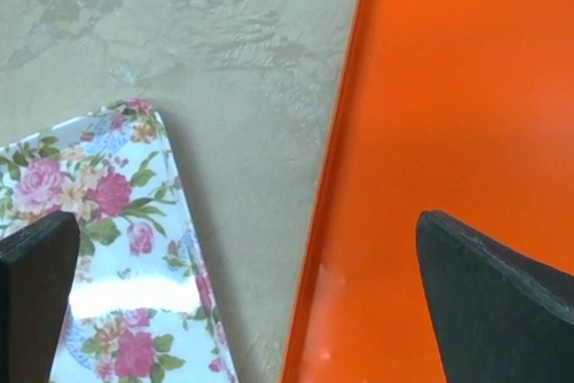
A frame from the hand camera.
Question: In the direction the gripper is pointing, would moving 230 millimeters take the fingertips beyond the orange tray seen at [554, 103]? (yes/no)
Answer: Yes

Question: Tell me which way the orange tray seen at [554, 103] should move sideways to be centred in the frame.
Answer: Left

